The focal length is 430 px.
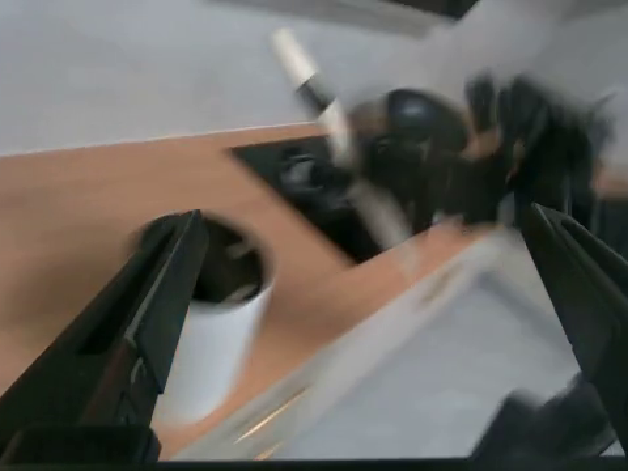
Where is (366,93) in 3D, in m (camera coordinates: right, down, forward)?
(0.174, -0.462, 1.384)

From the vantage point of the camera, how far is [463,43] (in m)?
1.64

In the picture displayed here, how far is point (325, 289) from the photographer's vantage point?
77.1cm

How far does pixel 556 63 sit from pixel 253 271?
7.636ft

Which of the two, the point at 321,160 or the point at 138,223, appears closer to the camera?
the point at 138,223

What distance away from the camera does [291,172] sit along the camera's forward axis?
104.6 centimetres

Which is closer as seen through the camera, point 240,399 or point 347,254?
point 240,399

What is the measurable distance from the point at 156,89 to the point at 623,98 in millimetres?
2143

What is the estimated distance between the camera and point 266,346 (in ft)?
2.06

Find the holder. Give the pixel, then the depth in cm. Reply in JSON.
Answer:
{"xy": [212, 326], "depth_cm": 41.8}

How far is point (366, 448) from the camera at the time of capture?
1406 mm

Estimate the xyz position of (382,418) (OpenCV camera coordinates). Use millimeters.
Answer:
(249, 661, 1515)

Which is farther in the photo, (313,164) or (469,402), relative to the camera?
(469,402)

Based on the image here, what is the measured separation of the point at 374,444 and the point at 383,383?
247 mm

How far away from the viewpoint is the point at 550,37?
2143mm

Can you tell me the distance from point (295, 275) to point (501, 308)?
61.54 inches

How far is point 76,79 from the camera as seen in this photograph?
0.78 metres

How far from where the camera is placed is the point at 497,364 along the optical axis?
1.86 m
